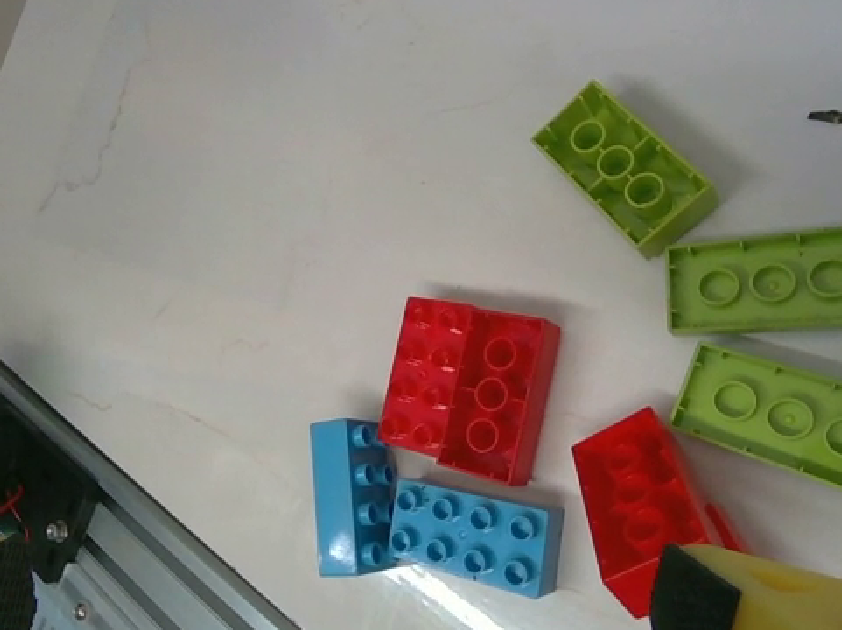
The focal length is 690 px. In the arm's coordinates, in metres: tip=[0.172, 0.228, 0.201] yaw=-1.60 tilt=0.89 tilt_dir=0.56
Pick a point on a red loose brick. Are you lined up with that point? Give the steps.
Red loose brick: at (646, 506)
Spot straight below the gripper: (607, 529)
Error right in the picture ≈ 0.011 m
Error up in the picture ≈ 0.007 m
Picture right, in the arm's axes = (cos(yaw), sin(yaw)) = (cos(-1.60), sin(-1.60)) = (-0.029, -1.000)
Picture up, in the arm's axes = (-sin(yaw), cos(yaw)) = (1.000, -0.029)
Move = error right · picture right + error up · picture up = 0.011 · (-0.029, -1.000) + 0.007 · (1.000, -0.029) = (0.007, -0.011) m
New position = tip + move = (0.172, 0.228) + (0.007, -0.011) = (0.179, 0.217) m
Length of the move = √(0.007² + (-0.011)²) = 0.013 m
Lined up (within 0.02 m)? 0.013 < 0.02, so yes
